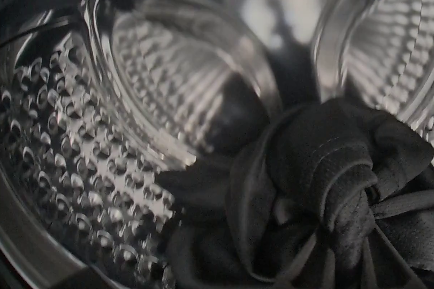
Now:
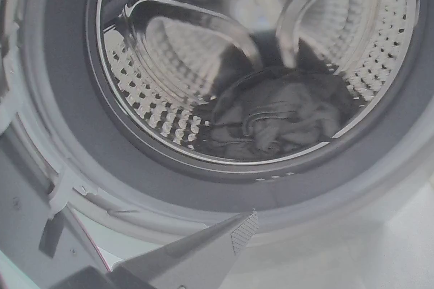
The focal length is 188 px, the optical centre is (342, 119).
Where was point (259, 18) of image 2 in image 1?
[284, 26]
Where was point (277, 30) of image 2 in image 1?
[312, 49]
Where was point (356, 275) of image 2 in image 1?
out of view
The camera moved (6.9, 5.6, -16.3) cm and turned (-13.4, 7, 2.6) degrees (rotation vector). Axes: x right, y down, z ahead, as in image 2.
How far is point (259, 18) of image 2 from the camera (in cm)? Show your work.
In image 1: (284, 26)
Lens distortion: too large to triangulate
Depth by eye ≈ 28.5 cm
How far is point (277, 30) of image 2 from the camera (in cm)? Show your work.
In image 1: (312, 49)
Lens distortion: too large to triangulate
Depth by eye ≈ 31.0 cm
